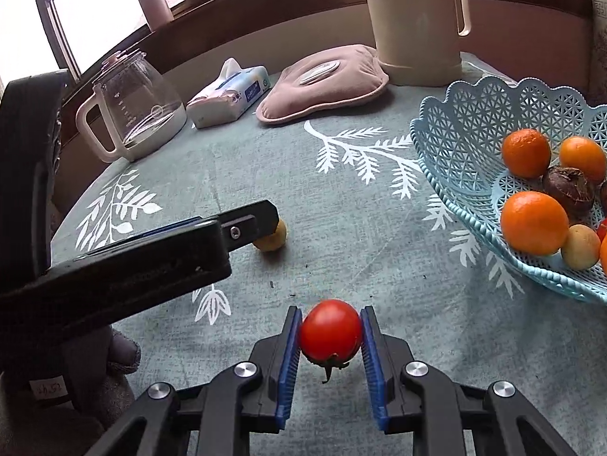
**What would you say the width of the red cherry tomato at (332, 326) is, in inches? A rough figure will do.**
1in

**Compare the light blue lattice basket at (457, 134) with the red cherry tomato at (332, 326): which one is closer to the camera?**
the red cherry tomato

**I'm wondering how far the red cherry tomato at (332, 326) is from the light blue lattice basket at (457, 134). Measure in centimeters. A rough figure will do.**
17cm

